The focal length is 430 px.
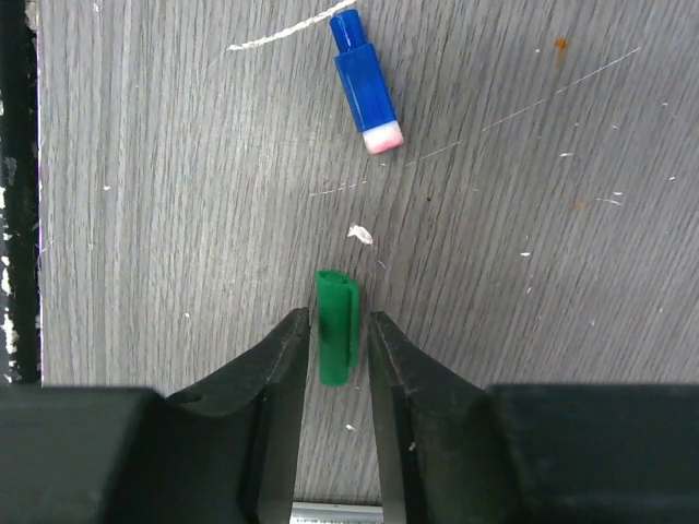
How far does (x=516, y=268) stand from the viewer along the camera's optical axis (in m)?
0.15

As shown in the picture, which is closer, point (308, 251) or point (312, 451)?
point (308, 251)

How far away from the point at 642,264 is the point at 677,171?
0.104ft

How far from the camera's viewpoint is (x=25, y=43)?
13.7 cm

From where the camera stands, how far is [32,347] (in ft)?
0.56

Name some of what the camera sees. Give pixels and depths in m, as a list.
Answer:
- green pen cap (336, 341): 0.153 m
- blue pen cap (365, 82): 0.122 m

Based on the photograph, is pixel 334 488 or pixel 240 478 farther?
pixel 334 488

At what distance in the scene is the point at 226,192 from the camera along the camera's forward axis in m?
0.15

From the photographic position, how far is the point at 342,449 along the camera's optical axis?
17.6 cm

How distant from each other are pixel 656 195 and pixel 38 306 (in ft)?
0.75

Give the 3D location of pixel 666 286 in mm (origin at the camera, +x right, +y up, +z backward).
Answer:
(113, -7, -149)

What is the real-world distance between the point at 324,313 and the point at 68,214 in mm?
99

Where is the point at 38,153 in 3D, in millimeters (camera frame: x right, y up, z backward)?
(-106, 39, -147)

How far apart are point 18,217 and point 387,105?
139 mm

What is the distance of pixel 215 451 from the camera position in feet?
0.17

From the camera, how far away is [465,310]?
155mm

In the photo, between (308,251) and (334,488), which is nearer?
(308,251)

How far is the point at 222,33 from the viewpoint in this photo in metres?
0.13
